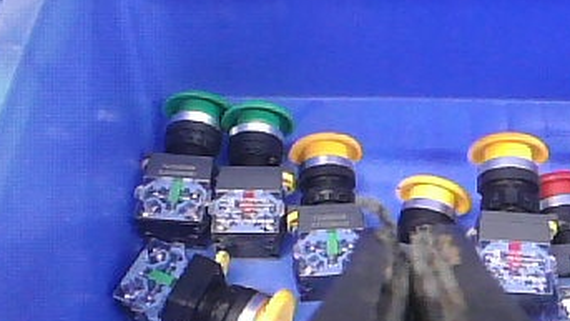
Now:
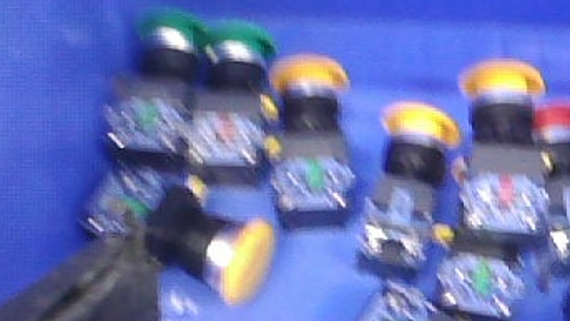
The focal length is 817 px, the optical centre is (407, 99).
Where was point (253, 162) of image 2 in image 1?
[275, 234]
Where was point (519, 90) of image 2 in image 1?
[525, 160]
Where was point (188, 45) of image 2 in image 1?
[210, 122]
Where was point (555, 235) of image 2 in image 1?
[564, 297]
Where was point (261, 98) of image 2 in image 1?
[282, 173]
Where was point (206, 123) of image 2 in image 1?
[231, 198]
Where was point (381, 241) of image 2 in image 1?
hidden
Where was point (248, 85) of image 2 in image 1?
[270, 161]
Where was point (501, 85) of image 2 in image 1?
[507, 155]
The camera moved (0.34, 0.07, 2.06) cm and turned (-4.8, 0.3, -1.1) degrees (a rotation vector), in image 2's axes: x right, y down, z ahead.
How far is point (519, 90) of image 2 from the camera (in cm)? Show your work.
Same point in image 1: (525, 160)
Lens distortion: small
With the camera's turn undone = (525, 160) rotated by (4.8, -0.3, 1.1) degrees = (520, 94)
Disparity in y = 94 - 90 = 4 px, too small to triangulate
Depth ≈ 36.5 cm
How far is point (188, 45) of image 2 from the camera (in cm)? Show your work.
Same point in image 1: (210, 122)
Lens distortion: small
With the camera's turn undone = (210, 122) rotated by (4.8, -0.3, 1.1) degrees = (205, 50)
Disparity in x = 205 - 188 = 17 px
Pixels from centre = 205 - 407 = -202 px
Depth = (focal length × move right - pixels from centre × move ahead) / disparity = (817 × 0.34 - (-202) × 2.06) / 17 = (277.78 - (-416.12)) / 17 = 693.9 / 17 = 40.8 cm
